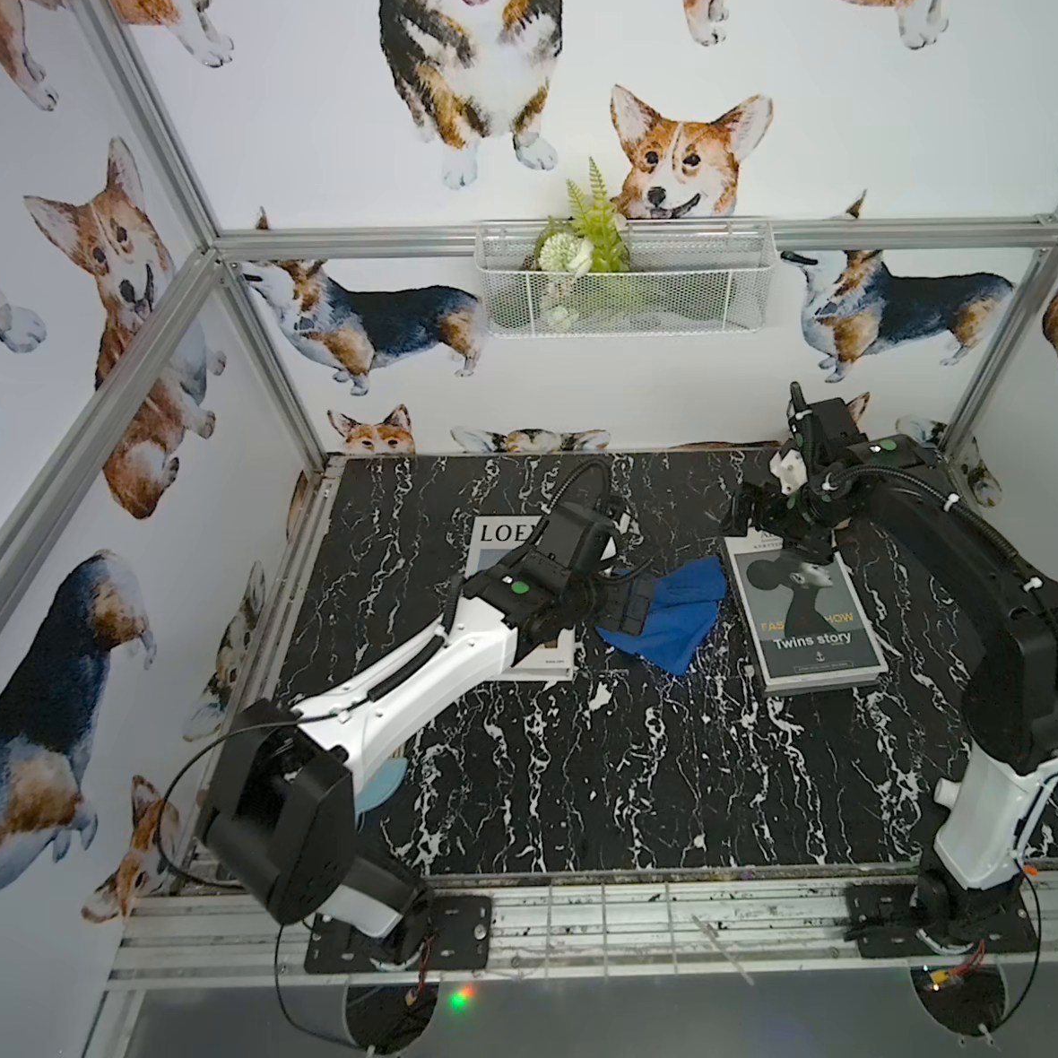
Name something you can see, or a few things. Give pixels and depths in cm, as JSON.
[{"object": "aluminium frame post", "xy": [1056, 229], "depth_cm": 93.6}, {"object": "green fern with white flowers", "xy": [591, 241], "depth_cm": 83.3}, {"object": "white wire basket", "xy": [719, 274], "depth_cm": 85.6}]
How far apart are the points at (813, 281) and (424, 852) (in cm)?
95.9
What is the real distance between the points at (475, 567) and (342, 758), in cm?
60.4
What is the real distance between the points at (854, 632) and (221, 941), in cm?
87.5
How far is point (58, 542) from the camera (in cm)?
63.2
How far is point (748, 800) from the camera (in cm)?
85.2
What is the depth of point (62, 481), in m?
0.644
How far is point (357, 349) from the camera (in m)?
1.098
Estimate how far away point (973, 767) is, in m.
0.593
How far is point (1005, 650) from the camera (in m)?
0.493
